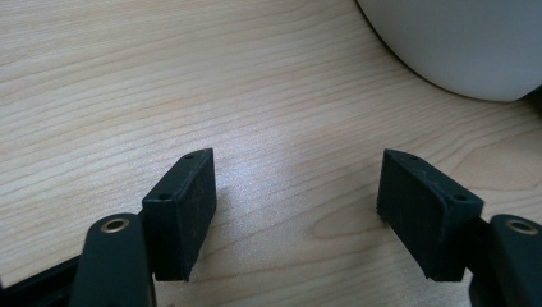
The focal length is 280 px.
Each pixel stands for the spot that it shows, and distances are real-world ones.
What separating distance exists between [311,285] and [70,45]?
16.8 cm

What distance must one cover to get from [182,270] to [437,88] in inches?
5.48

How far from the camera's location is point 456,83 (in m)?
0.129

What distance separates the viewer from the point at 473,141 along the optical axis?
12.2 cm

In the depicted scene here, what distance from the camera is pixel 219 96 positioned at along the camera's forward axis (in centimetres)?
13.2

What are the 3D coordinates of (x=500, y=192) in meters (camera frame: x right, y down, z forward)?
(0.091, 0.015, 0.110)

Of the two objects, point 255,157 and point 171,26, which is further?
point 171,26

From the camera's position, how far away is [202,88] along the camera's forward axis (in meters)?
0.134

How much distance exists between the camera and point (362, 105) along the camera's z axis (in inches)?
5.13

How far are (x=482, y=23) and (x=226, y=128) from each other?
110 mm

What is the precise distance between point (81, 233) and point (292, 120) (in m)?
0.093

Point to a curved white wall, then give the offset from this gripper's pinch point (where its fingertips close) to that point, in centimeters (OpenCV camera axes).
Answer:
[462, 44], offset (7.1, -5.4, 0.3)

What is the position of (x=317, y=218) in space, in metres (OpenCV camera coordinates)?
(0.017, 0.024, 0.103)

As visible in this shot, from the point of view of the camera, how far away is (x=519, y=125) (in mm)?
126

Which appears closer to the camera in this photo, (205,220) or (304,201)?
(205,220)

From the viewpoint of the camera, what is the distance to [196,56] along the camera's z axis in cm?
14.5

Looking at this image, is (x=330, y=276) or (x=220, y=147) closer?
(x=330, y=276)

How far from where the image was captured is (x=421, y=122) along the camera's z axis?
12.6 cm
